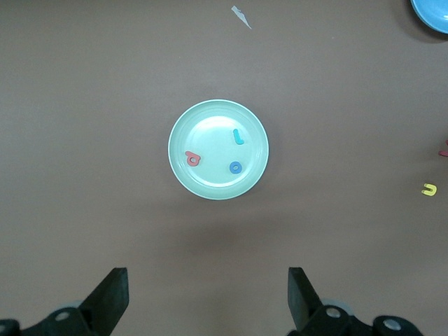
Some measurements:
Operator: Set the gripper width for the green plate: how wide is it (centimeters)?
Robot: approximately 19.7 cm
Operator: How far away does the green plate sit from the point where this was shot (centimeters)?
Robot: approximately 54.5 cm
